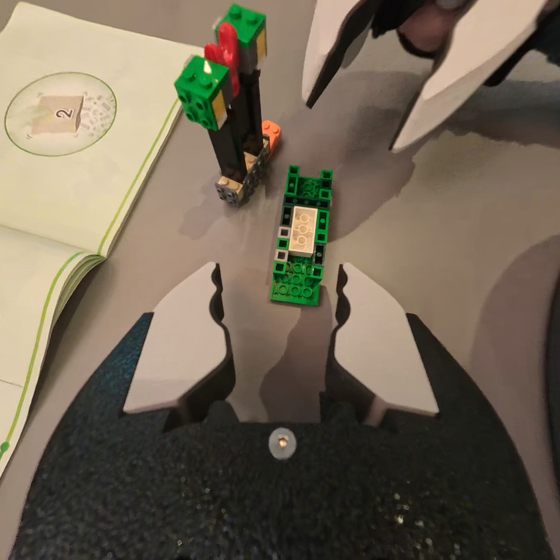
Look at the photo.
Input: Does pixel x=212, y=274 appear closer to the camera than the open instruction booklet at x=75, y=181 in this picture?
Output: yes
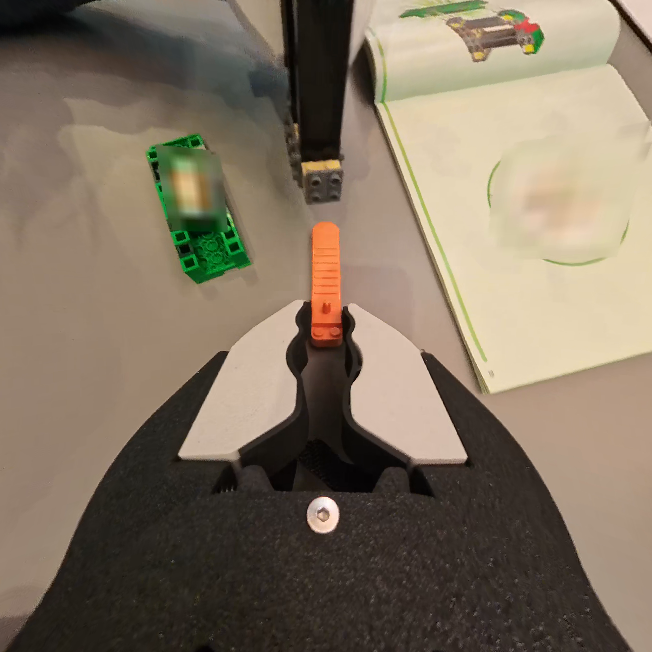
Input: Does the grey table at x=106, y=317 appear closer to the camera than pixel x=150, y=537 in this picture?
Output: no
